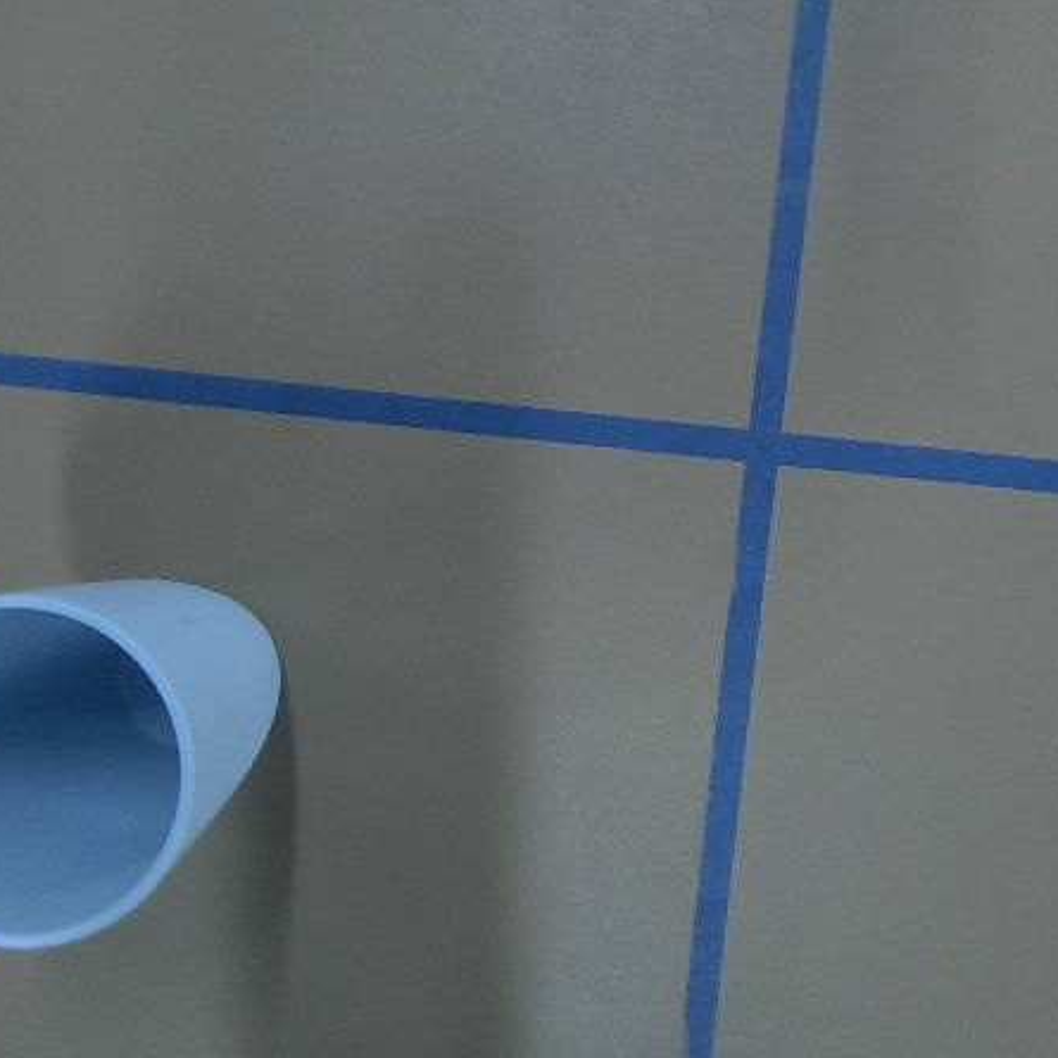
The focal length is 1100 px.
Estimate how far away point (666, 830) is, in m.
0.347
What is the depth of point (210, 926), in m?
0.354
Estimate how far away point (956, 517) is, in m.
0.340
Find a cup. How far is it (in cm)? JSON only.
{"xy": [48, 738], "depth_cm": 31.5}
